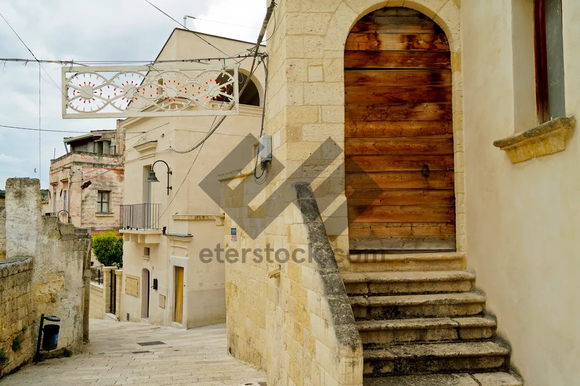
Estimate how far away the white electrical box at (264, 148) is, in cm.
552.7
